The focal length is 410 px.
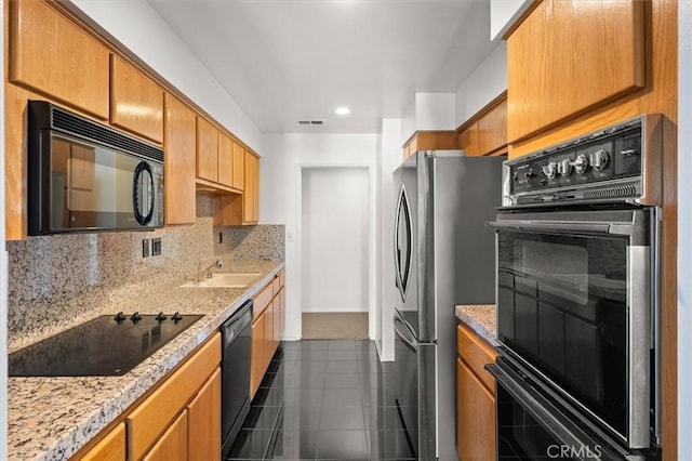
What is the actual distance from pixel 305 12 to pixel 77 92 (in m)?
1.07

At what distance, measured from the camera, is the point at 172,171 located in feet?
7.10

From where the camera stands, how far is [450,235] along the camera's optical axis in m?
2.19

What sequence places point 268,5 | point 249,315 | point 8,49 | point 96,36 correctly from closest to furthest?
point 8,49 → point 96,36 → point 268,5 → point 249,315

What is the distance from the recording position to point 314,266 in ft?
20.0

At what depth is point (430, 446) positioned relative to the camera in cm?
222

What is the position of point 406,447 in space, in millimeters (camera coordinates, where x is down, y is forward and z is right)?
(1318, 2471, 365)

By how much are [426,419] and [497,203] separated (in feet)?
4.08

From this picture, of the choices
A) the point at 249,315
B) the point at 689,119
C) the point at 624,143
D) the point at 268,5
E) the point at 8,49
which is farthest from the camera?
the point at 249,315

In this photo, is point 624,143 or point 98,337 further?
point 98,337

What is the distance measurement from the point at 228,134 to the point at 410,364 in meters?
2.23

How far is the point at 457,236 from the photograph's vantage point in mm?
2193

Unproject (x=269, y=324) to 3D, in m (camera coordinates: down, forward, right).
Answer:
(0.83, 3.59, -0.67)

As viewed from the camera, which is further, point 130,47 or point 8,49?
point 130,47

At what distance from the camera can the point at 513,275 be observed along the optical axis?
1.45 metres

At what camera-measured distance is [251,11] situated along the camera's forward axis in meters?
1.92

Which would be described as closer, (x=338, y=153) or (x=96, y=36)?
(x=96, y=36)

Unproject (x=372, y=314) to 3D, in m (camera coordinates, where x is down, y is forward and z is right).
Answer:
(0.96, 4.65, 0.30)

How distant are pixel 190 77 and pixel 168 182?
2.24ft

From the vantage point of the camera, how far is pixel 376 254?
4480mm

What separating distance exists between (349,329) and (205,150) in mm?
3162

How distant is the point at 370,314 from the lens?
4.71 meters

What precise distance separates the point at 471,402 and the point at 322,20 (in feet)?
6.55
